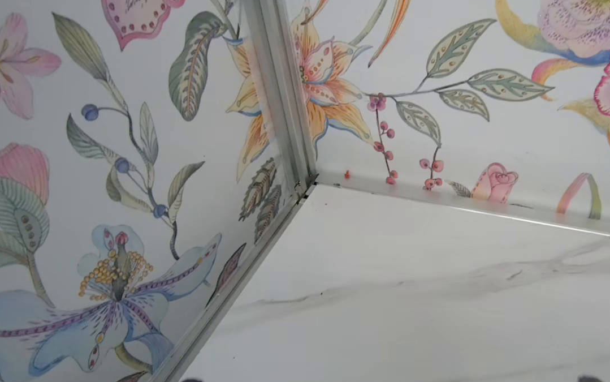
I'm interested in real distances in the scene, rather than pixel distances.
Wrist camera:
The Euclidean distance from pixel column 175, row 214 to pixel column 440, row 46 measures 31.4 centimeters.
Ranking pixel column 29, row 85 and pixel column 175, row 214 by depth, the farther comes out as pixel column 175, row 214.
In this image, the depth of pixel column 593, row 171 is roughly 37.4 centimeters.
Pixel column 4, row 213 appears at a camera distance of 30.1 centimeters.
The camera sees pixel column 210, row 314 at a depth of 45.4 centimeters.
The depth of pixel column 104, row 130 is 34.1 centimeters.
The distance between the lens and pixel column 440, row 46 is 38.6 centimeters.
